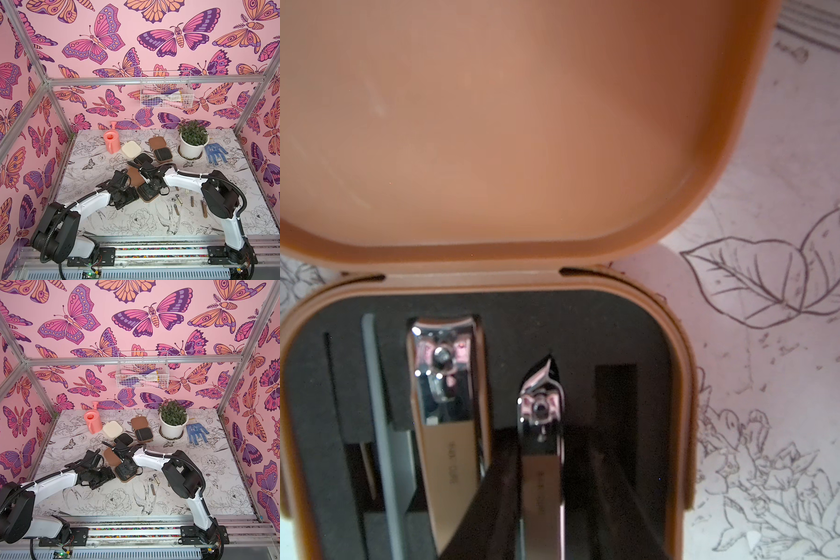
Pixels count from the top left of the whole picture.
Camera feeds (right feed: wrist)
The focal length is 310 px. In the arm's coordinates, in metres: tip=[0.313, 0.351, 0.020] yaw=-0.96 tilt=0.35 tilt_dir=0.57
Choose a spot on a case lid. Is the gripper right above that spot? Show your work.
Case lid: pixel (452, 120)
Where the gripper would land: (556, 453)
Gap right in the picture ≈ -0.021 m
Gap up in the picture ≈ 0.081 m
Picture right, in the arm's axes = (cos(yaw), sin(yaw)) = (cos(-0.96), sin(-0.96)) = (0.574, -0.819)
Picture up, in the arm's axes = (-sin(yaw), cos(yaw)) = (0.819, 0.574)
Move = gap right × picture right + gap up × picture up = -0.021 × (0.574, -0.819) + 0.081 × (0.819, 0.574) = (0.054, 0.064) m
Goal = tip + move = (0.313, 0.351) + (0.054, 0.064) = (0.367, 0.415) m
Length of the move = √(0.054² + 0.064²) = 0.084 m
Lined up (within 0.02 m)? 0.084 ≥ 0.02, so no
